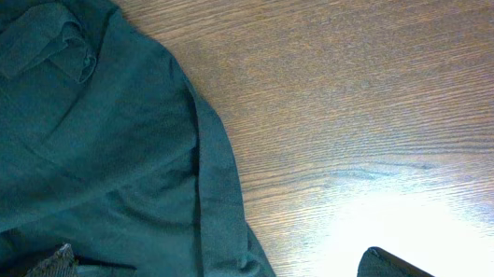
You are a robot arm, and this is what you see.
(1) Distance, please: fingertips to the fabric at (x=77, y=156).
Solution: 27.2 centimetres.
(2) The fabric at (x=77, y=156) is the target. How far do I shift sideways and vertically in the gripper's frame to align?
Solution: 15.0 centimetres left, then 6.8 centimetres down.
